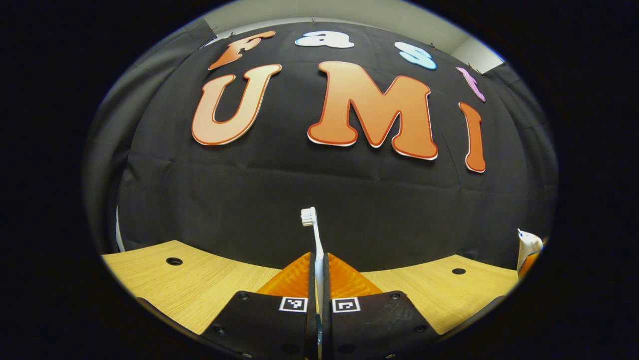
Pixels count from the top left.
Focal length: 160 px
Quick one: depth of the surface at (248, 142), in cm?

38.8

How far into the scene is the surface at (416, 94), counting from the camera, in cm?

39.1

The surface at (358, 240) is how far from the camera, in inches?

16.3

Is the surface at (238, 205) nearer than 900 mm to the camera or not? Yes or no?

Yes

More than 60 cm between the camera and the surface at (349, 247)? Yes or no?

No

